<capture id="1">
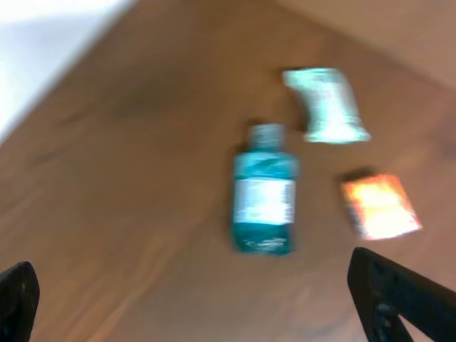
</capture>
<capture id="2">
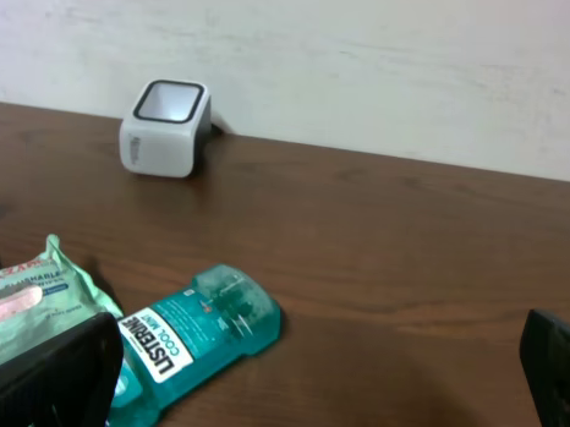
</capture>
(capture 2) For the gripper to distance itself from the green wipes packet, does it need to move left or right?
right
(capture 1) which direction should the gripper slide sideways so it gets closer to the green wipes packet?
right
